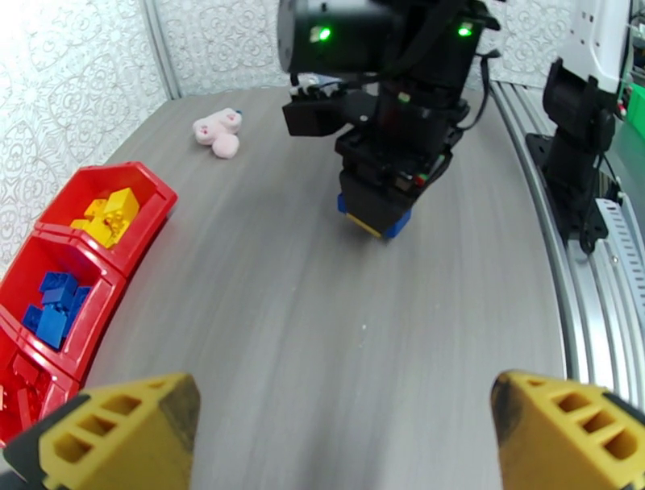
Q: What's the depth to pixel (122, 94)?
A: about 552mm
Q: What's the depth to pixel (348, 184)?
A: about 253mm
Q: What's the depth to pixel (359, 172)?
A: about 236mm
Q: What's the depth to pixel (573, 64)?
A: about 235mm
